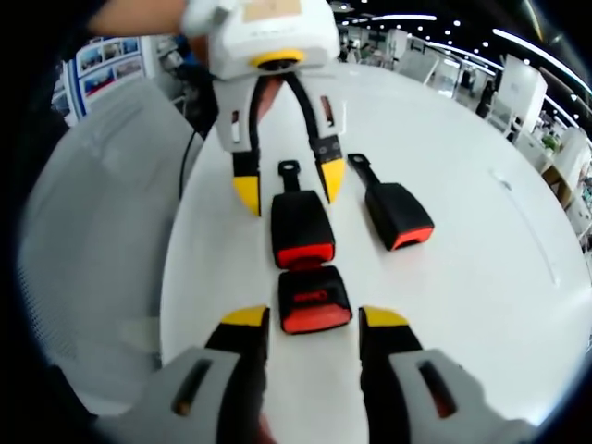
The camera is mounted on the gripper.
* **point (367, 284) camera distance:** 15.2cm.
* **distance from camera to point (347, 114):** 37.1cm.
* **depth to point (274, 311):** 14.1cm.
* **point (261, 212) distance from viewpoint:** 19.1cm.
* **camera range to point (323, 63):** 9.4cm.
* **point (312, 271) depth estimate:** 13.5cm.
* **point (368, 191) observed depth:** 18.8cm.
